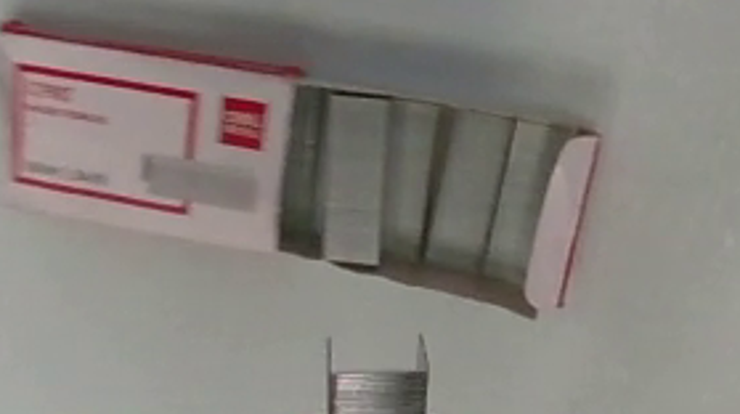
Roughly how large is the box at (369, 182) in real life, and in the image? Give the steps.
Real size: about 12.5 cm
Edge pixels: (7, 105), (578, 227)
Size in the image = sqrt((578 - 7)^2 + (227 - 105)^2) = 584 px
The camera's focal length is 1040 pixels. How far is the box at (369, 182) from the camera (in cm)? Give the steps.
Depth = focal length * real size / size in the image = 1040 * 12.5 / 584 = 22.3 cm
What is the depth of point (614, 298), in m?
0.224
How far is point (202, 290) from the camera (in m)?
0.242
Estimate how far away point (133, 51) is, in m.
0.217
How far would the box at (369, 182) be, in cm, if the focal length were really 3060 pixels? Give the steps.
Depth = focal length * real size / size in the image = 3060 * 12.5 / 584 = 65.5 cm
